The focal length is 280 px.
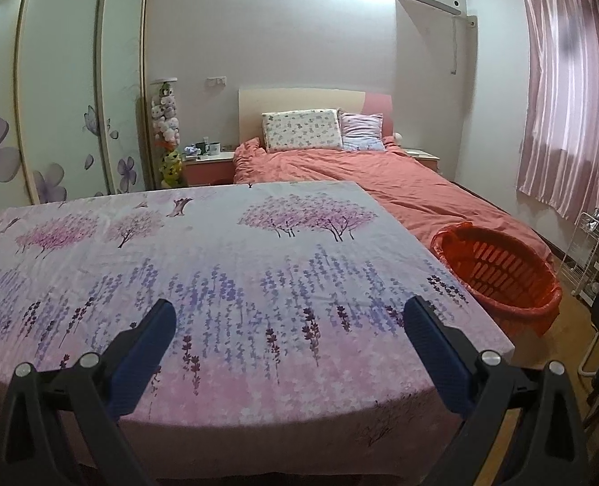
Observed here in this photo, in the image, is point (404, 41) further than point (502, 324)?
Yes

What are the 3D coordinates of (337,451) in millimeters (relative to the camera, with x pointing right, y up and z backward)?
(37, -197, -203)

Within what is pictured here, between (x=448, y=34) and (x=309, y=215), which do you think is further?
(x=448, y=34)

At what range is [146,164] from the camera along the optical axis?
2.102 m

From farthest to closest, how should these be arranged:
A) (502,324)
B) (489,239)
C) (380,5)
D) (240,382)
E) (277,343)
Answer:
(380,5) → (489,239) → (502,324) → (277,343) → (240,382)

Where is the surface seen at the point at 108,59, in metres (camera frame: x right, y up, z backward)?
(-1.228, 1.163, -1.152)

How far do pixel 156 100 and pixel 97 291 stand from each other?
2.168m

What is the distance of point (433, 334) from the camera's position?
3.45 inches

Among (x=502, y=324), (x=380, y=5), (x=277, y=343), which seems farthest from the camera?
(x=380, y=5)

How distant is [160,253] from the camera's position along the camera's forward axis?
37.5cm

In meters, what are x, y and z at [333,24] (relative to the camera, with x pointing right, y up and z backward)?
(0.328, 1.980, -1.925)

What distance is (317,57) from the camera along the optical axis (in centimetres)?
206.8

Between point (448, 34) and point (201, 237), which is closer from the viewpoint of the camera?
point (201, 237)

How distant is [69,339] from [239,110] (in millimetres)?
2278

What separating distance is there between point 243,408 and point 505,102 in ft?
10.447

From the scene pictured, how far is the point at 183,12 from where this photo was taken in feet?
5.250

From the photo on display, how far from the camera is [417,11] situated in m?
1.912

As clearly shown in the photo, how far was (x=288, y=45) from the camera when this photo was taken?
6.470 feet

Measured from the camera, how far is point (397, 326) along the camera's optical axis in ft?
0.897

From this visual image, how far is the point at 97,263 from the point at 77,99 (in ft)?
4.416

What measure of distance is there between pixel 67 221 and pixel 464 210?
1.567 meters

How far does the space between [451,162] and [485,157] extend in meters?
0.489

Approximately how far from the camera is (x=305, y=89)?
213.6cm
